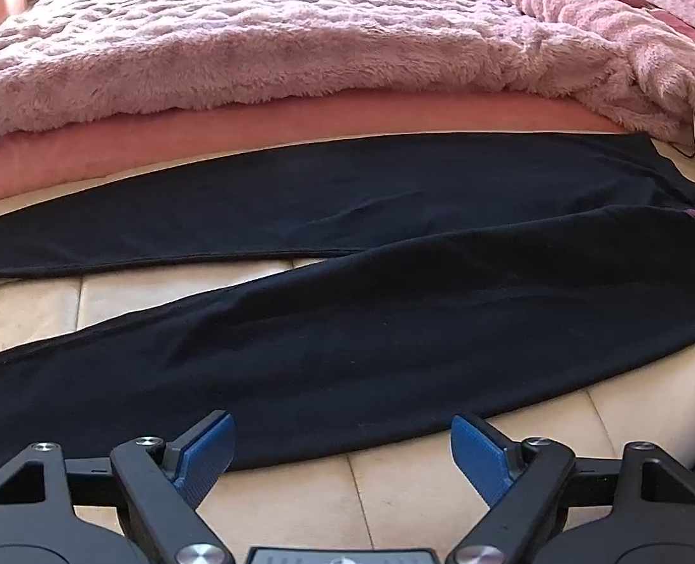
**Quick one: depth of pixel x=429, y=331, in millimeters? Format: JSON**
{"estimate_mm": 361}

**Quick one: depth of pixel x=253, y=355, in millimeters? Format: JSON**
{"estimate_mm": 336}

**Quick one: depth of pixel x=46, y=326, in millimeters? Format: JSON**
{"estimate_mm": 348}

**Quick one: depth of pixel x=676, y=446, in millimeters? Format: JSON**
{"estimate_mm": 296}

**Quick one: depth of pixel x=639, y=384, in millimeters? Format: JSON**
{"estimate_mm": 340}

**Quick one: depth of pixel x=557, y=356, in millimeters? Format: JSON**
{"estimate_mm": 351}

